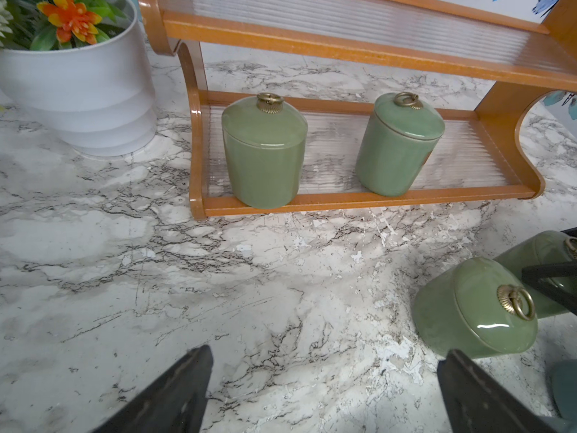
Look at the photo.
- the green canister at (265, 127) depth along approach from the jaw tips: 15 cm
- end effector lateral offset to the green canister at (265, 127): left by 5 cm
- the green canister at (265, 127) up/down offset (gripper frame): up by 6 cm
